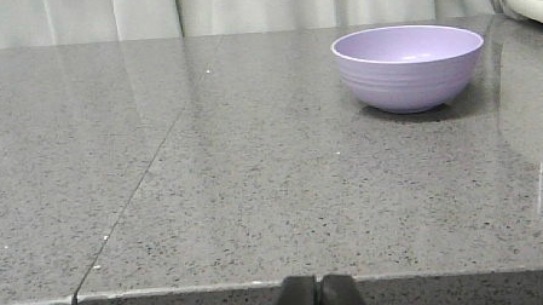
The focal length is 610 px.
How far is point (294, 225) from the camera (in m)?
0.381
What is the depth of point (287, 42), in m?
0.842
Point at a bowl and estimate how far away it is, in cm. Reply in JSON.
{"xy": [399, 68], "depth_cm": 49.0}
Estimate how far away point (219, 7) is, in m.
0.912
